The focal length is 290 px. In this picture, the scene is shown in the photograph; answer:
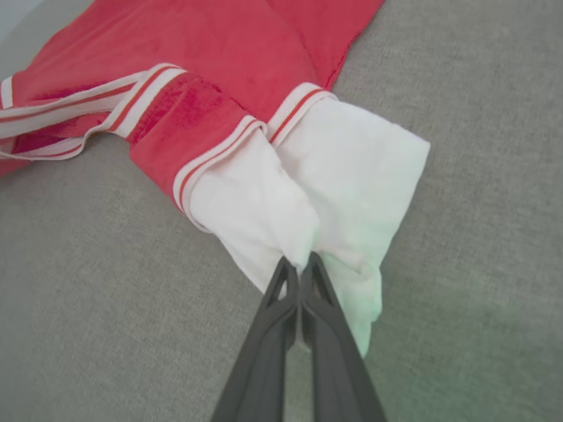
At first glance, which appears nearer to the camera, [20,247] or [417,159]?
[417,159]

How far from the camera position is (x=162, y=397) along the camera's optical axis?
0.507 ft

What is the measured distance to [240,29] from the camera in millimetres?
203

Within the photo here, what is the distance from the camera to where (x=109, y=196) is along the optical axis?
20.5cm

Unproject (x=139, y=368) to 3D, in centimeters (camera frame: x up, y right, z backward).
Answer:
(-8.8, -7.9, -16.3)

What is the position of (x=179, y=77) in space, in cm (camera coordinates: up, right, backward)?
(8.2, -6.2, -17.9)

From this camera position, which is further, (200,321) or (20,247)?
(20,247)

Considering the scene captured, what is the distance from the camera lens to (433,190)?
0.148 m

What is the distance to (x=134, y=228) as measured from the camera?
19.1cm

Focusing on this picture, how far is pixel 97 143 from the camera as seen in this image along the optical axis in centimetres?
22.7

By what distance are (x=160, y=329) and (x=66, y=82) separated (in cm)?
20.7

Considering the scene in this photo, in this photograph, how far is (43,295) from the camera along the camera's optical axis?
7.88 inches

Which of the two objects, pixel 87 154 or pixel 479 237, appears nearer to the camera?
pixel 479 237

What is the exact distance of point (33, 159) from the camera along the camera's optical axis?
236 millimetres

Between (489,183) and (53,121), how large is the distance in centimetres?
28.2

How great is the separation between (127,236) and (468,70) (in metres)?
0.238

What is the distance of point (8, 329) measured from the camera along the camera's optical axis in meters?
0.205

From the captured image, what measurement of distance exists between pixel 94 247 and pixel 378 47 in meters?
0.235

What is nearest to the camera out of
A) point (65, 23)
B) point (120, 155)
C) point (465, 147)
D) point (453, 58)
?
point (465, 147)

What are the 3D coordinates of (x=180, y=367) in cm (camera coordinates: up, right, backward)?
(-8.3, -5.3, -15.6)

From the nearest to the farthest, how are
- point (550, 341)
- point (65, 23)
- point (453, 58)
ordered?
point (550, 341)
point (453, 58)
point (65, 23)

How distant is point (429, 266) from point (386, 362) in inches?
1.89

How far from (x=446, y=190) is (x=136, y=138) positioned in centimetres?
18.6
